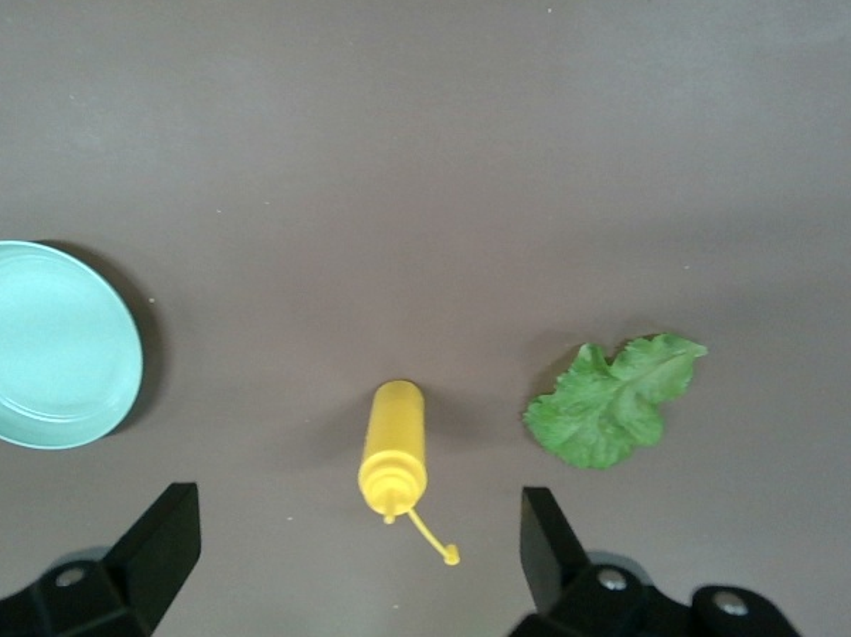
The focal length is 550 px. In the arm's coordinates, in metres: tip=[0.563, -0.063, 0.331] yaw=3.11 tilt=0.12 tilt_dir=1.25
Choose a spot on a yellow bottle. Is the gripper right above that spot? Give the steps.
Yellow bottle: pixel (392, 467)
Spot straight below the gripper: (397, 281)
Error right in the image ≈ -0.001 m
Error up in the image ≈ -0.101 m
Image right, in the arm's axes = (cos(yaw), sin(yaw)) = (cos(3.11), sin(3.11)) = (-1.000, 0.032)
Image up, in the arm's axes = (-sin(yaw), cos(yaw)) = (-0.032, -1.000)
Move = error right × image right + error up × image up = -0.001 × (-1.000, 0.032) + (-0.101) × (-0.032, -1.000) = (0.004, 0.101) m
New position = tip + move = (0.563, -0.063) + (0.004, 0.101) = (0.567, 0.038) m
Length of the move = √(0.004² + 0.101²) = 0.101 m
Lined up (within 0.02 m)? 0.101 ≥ 0.02, so no
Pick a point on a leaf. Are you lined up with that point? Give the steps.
Leaf: pixel (601, 411)
Spot straight below the gripper: (397, 281)
Error right in the image ≈ 0.185 m
Error up in the image ≈ -0.120 m
Image right, in the arm's axes = (cos(yaw), sin(yaw)) = (cos(3.11), sin(3.11)) = (-1.000, 0.032)
Image up, in the arm's axes = (-sin(yaw), cos(yaw)) = (-0.032, -1.000)
Move = error right × image right + error up × image up = 0.185 × (-1.000, 0.032) + (-0.120) × (-0.032, -1.000) = (-0.181, 0.126) m
New position = tip + move = (0.563, -0.063) + (-0.181, 0.126) = (0.382, 0.063) m
Length of the move = √((-0.181)² + 0.126²) = 0.221 m
Lined up (within 0.02 m)? 0.221 ≥ 0.02, so no
